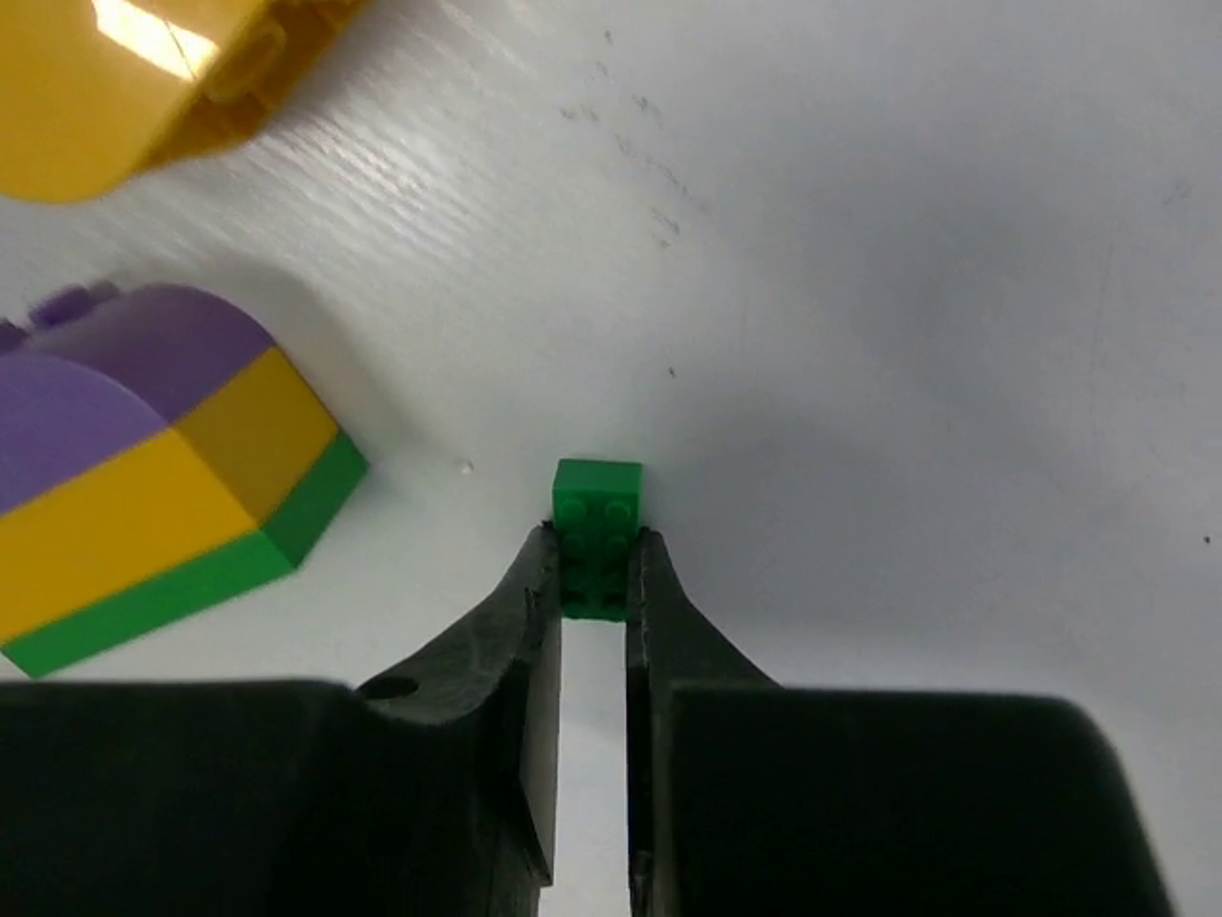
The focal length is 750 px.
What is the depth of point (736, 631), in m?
0.160
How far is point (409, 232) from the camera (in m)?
0.119
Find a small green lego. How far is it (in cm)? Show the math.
Location: (596, 495)
Edge pixels: (560, 537), (630, 542)
Size in the image = sqrt((630 - 560)^2 + (542 - 537)^2) = 70 px
Actual size ≈ 1.3 cm
Depth = focal length * actual size / size in the image = 750 * 1.3 / 70 = 13.9 cm
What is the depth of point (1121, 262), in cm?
11.5
